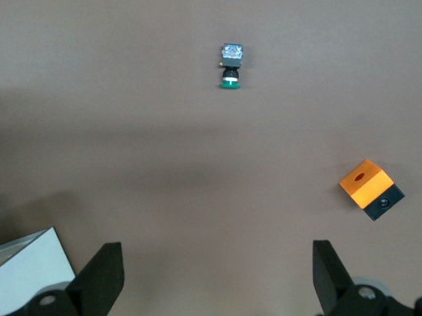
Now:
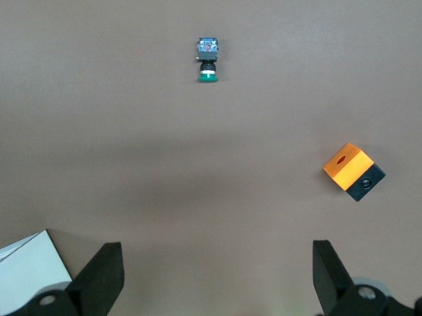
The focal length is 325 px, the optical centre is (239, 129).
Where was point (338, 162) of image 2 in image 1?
[355, 179]
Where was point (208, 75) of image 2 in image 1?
[230, 82]
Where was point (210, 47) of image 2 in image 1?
[234, 53]
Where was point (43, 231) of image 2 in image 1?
[51, 228]
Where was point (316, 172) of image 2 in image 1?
[332, 187]
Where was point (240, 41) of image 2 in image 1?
[265, 49]
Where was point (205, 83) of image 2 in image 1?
[227, 89]
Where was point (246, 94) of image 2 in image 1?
[267, 103]
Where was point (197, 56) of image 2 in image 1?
[221, 62]
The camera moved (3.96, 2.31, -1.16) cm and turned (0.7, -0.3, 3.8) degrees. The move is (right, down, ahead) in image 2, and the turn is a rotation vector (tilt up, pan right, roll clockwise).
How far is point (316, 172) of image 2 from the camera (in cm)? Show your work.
In image 1: (332, 187)
Lens distortion: small
Without the rotation = (332, 187) rotated by (-0.7, 0.3, -3.8) degrees = (338, 185)
Shift in x = 338 − 316 = 22 px
Pixels from centre = 338 − 239 = 99 px
Depth = (focal length × move right − pixels from centre × move ahead) ÷ shift = (325 × 3.96 − 99 × (-1.16)) ÷ 22 = (1287 − (-114.84)) ÷ 22 = 1401.84 ÷ 22 = 63.7 cm
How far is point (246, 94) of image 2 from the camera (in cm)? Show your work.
In image 1: (267, 103)
Lens distortion: small
Without the rotation = (267, 103) rotated by (-0.7, 0.3, -3.8) degrees = (267, 105)
Shift in x = 267 − 246 = 21 px
Pixels from centre = 267 − 239 = 28 px
Depth = (focal length × move right − pixels from centre × move ahead) ÷ shift = (325 × 3.96 − 28 × (-1.16)) ÷ 21 = (1287 − (-32.48)) ÷ 21 = 1319.48 ÷ 21 = 62.8 cm
